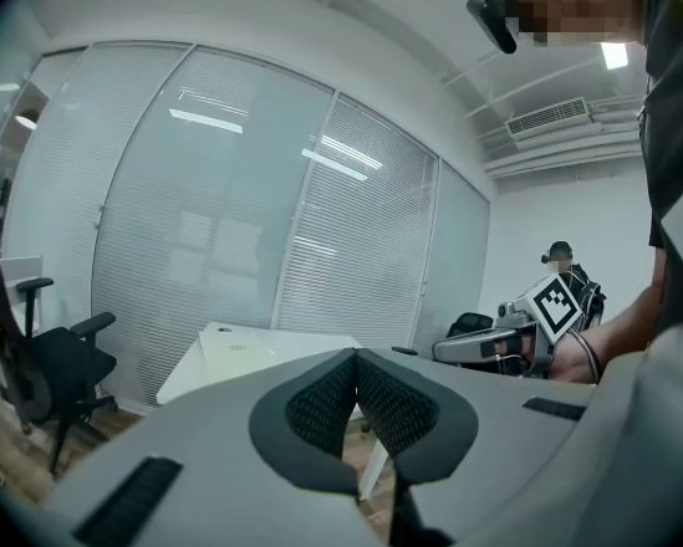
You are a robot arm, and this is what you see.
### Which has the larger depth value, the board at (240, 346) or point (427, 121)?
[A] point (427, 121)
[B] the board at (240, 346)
A

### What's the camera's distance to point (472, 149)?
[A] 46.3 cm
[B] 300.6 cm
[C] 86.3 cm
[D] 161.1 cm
D

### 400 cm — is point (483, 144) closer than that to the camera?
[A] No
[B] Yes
B

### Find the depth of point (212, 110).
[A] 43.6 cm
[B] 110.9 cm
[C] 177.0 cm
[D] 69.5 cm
D

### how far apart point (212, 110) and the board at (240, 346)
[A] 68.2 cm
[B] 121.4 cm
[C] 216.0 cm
B

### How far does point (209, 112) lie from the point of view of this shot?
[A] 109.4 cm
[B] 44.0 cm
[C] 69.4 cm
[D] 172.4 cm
C

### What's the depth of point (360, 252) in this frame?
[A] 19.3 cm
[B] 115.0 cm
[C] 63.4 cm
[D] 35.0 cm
B

